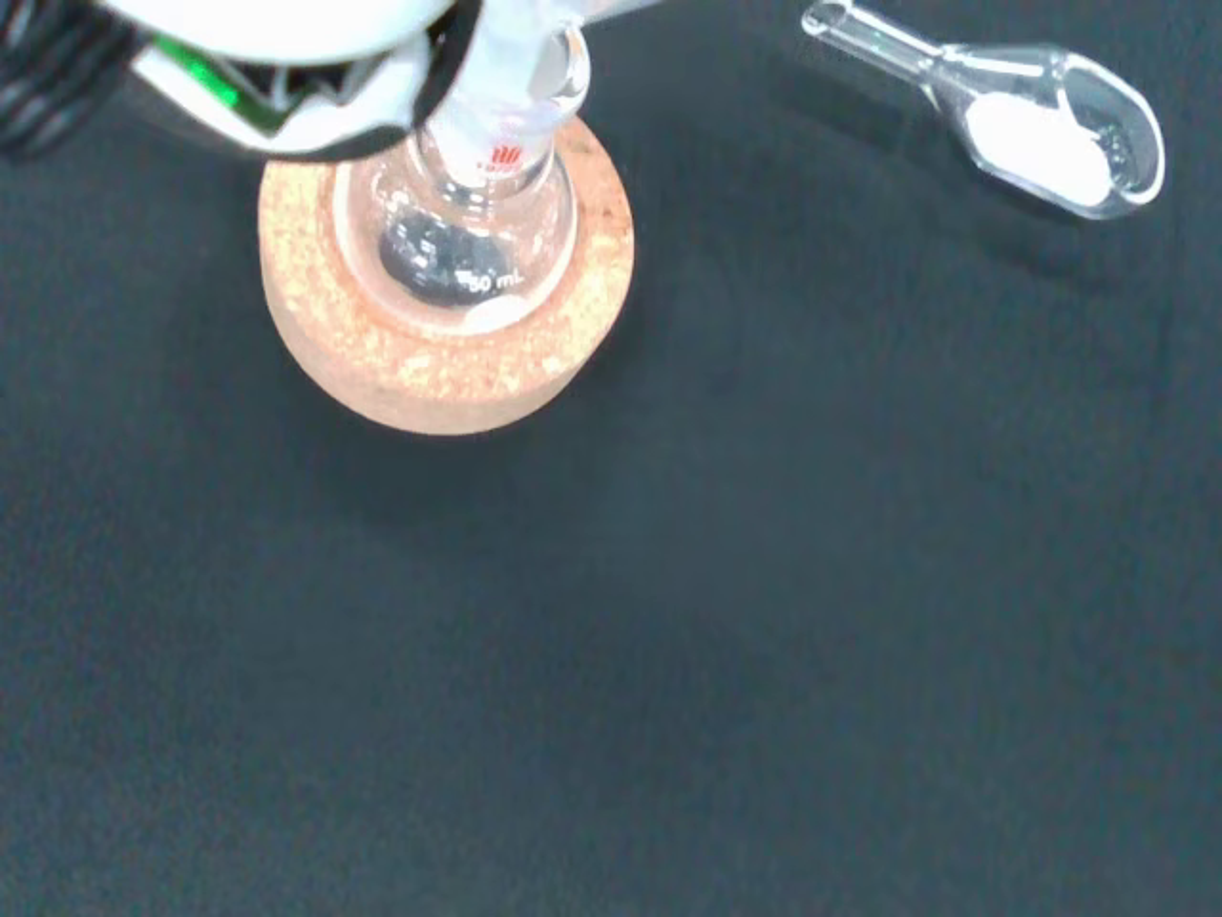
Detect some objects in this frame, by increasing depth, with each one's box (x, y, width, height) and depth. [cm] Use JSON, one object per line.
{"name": "glass round-bottom flask", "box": [332, 31, 256, 305], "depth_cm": 22.4}
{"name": "white powder", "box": [964, 92, 149, 114], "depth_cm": 31.7}
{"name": "glass weighing funnel", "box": [802, 0, 365, 220], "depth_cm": 31.8}

